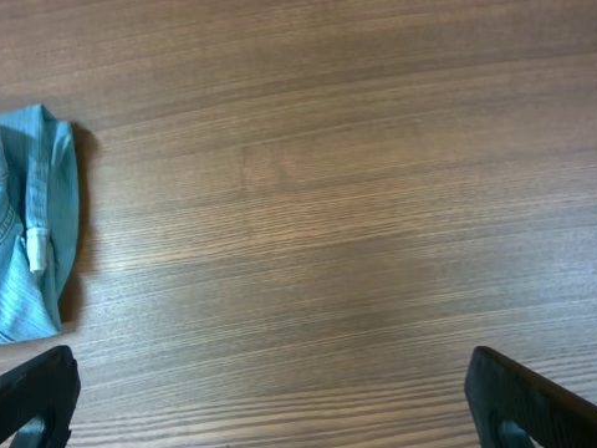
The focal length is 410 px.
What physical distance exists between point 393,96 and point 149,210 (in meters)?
0.255

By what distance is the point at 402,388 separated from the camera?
343mm

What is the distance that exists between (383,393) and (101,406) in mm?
237

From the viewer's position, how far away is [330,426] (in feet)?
1.095

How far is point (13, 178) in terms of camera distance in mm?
306

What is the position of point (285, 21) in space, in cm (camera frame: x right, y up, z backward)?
(-1.4, 20.3, -40.5)

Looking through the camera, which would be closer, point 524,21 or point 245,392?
point 245,392

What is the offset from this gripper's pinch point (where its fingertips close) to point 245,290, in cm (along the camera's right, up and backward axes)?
(-4.0, -2.4, -25.6)

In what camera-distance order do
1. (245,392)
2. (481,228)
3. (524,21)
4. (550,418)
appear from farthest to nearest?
(524,21), (481,228), (245,392), (550,418)

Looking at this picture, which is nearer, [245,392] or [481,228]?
[245,392]

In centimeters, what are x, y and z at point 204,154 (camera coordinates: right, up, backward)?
(-8.8, 6.4, -37.4)

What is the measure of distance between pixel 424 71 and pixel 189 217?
26.8 cm

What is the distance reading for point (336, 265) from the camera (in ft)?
1.181

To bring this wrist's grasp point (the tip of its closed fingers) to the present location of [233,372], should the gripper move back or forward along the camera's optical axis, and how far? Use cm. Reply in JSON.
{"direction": "forward", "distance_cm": 24.2}

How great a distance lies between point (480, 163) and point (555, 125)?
8.6cm

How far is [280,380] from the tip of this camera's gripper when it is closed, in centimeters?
26.3

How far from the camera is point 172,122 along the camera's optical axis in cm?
37.8

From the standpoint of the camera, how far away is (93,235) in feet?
1.158

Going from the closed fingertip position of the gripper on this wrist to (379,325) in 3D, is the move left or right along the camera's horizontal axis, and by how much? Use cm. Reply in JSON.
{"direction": "right", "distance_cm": 7.6}

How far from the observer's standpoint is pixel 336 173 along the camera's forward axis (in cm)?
37.7

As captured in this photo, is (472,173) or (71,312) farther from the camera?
(472,173)

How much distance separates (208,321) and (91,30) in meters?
0.312

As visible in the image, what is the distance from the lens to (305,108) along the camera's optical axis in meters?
0.388

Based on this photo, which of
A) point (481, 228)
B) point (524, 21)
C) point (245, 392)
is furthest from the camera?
point (524, 21)

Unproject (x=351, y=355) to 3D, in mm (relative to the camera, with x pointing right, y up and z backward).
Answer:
(44, -112, -346)

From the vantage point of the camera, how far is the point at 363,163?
1.248ft

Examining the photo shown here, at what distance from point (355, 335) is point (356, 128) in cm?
19.0
